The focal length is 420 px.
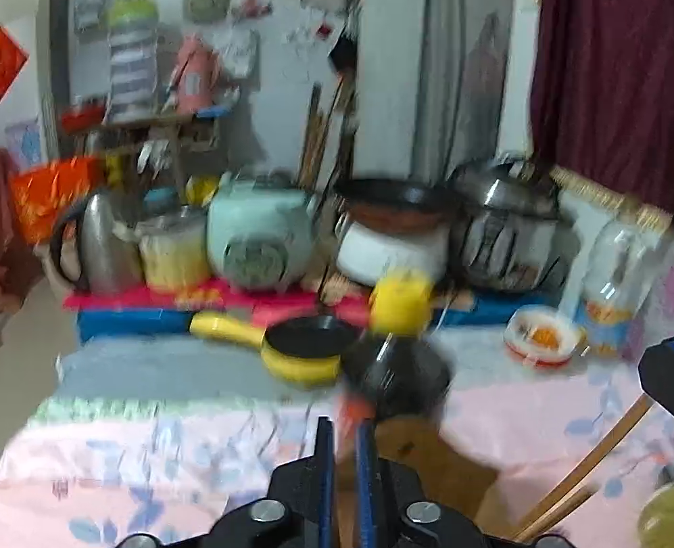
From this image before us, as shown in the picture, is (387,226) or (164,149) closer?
(387,226)

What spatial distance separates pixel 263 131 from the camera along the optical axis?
217.4cm

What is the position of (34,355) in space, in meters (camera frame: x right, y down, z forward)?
(-1.203, 0.279, 1.305)

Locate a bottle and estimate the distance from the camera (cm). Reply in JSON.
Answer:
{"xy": [613, 285], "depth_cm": 59.4}

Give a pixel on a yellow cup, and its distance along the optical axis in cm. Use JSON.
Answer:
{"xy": [398, 302], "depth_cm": 23.2}

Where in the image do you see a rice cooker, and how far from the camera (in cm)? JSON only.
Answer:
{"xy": [259, 234], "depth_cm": 74.4}

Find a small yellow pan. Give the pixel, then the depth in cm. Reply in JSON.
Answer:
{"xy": [302, 349], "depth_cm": 58.8}

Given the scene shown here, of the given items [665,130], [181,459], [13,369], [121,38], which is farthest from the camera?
[121,38]

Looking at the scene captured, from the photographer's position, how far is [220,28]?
183.0 cm

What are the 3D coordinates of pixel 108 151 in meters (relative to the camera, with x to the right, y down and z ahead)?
(-1.082, -0.612, 1.717)

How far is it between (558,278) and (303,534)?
37.22 inches

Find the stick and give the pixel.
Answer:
(580, 473)

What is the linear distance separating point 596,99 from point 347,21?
5.236 feet

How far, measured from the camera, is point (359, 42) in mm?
1833

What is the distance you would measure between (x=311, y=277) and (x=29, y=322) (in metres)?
1.491

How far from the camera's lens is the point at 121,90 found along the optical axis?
1615 millimetres

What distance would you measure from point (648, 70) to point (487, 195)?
1.408 ft

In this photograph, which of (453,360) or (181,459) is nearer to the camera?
(181,459)

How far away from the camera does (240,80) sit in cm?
194.7

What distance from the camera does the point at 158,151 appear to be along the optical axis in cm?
168.5

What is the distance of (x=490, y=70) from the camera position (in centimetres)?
193.5

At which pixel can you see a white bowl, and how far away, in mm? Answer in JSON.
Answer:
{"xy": [543, 336], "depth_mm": 608}

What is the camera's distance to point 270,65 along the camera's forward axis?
1.996 metres
